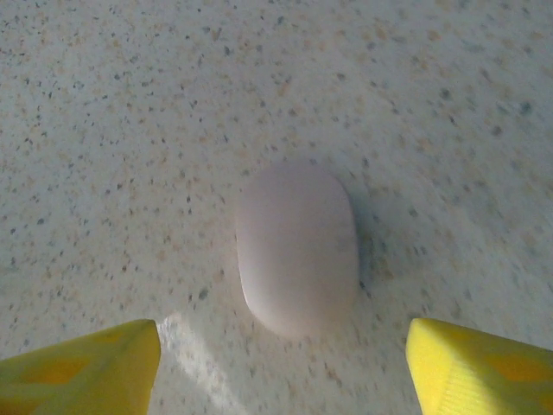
The pale pink oval plastic case @ (296, 249) to the surface at (250, 149), how far?
A. 1.6 cm
B. 5.3 cm
C. 2.9 cm
=> B
The surface at (47, 55) to the surface at (68, 115), how far?
A. 3.5 cm
B. 5.2 cm
C. 7.8 cm
=> A
The surface at (460, 199) to the surface at (326, 119), how far?
A. 11.8 cm
B. 24.1 cm
C. 5.8 cm
D. 2.9 cm
=> C
The surface at (133, 352) to the surface at (355, 383), how far?
A. 4.2 cm
B. 8.8 cm
C. 38.0 cm
D. 18.3 cm
=> B
Determine whether the pale pink oval plastic case @ (296, 249) is positioned farther from the camera than the surface at (250, 149).
A. Yes
B. No
=> B
Which of the surface at (460, 199) or the surface at (133, 352) is the shorter distance from the camera?
A. the surface at (133, 352)
B. the surface at (460, 199)
=> A
In terms of distance to the camera, which is greater: the surface at (68, 115) or the surface at (355, 383)?
A. the surface at (68, 115)
B. the surface at (355, 383)
=> A
